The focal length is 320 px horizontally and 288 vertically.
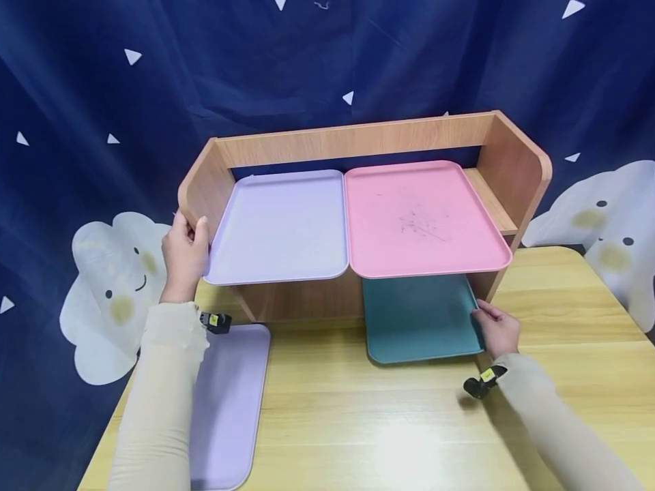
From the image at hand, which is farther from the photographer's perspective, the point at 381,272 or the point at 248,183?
the point at 248,183

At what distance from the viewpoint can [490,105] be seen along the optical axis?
1.753 feet

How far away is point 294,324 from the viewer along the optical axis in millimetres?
685

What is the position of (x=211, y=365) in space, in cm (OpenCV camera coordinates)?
(-23.3, 26.7, 64.8)

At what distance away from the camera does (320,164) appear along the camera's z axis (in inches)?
25.07

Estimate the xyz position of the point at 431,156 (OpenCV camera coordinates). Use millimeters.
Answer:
(196, -188, 599)

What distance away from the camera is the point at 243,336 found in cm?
68.2

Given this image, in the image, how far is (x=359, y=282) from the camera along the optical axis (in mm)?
726

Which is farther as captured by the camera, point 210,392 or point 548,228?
point 548,228

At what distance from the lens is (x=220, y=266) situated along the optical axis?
19.10 inches

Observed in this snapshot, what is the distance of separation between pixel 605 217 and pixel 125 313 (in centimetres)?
104.9

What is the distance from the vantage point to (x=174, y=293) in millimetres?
425

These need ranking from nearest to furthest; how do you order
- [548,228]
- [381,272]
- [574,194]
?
[381,272] → [574,194] → [548,228]

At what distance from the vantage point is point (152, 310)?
1.319ft

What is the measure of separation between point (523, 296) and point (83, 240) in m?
0.87

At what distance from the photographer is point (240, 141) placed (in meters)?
0.57

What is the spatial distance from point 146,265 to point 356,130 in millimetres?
556

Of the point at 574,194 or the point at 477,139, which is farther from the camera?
the point at 574,194

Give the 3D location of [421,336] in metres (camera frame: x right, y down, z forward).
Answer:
(0.179, 0.191, 0.604)

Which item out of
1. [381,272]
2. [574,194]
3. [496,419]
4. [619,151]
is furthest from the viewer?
[574,194]

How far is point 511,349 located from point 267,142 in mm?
564

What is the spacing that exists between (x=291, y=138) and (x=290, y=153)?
0.03 meters

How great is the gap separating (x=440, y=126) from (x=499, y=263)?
0.915 ft
